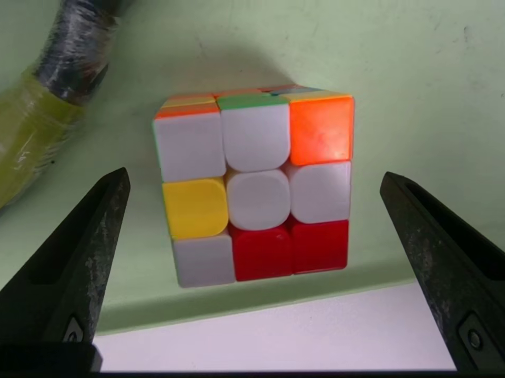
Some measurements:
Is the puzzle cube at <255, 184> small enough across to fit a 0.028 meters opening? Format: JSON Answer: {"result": true}
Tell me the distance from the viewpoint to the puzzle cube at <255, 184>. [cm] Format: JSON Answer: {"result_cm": 9.6}
